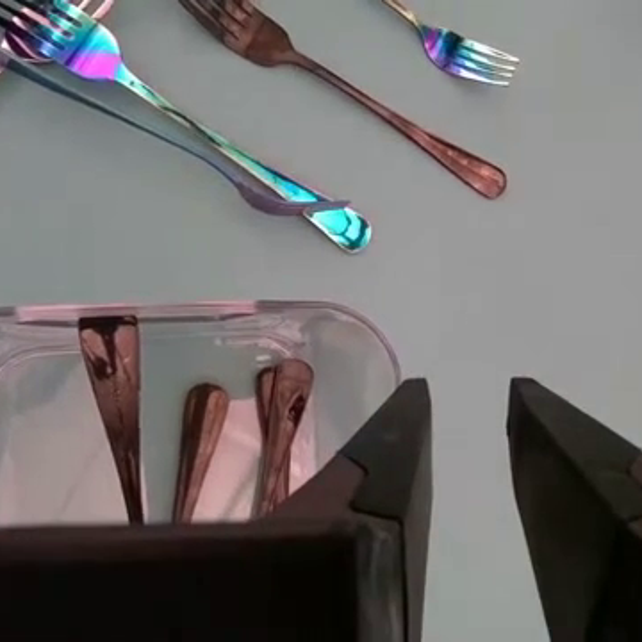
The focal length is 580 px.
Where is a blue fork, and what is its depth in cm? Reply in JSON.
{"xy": [66, 38], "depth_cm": 25.2}
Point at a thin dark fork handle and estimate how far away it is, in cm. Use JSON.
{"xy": [475, 170], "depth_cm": 33.8}
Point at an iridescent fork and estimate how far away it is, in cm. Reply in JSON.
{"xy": [464, 56], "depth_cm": 33.1}
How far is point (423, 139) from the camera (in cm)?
32.6
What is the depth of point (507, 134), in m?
0.347
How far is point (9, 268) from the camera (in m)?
0.254
